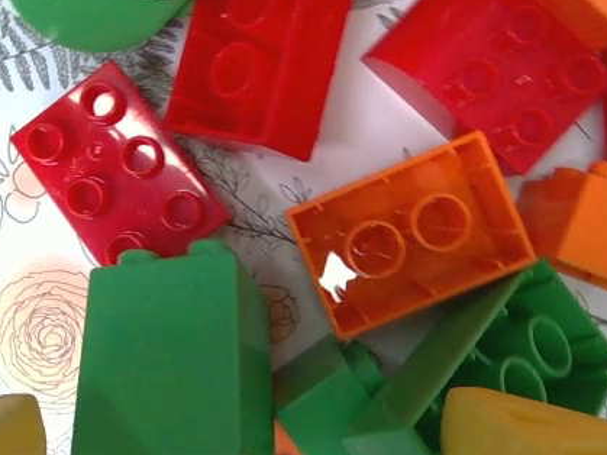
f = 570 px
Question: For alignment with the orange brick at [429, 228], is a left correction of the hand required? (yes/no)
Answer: No

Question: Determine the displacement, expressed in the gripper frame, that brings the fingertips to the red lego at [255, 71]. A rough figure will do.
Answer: Right: 0 centimeters / up: 5 centimeters / forward: 5 centimeters

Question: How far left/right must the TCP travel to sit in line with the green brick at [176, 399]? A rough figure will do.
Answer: Left: 1 centimeter

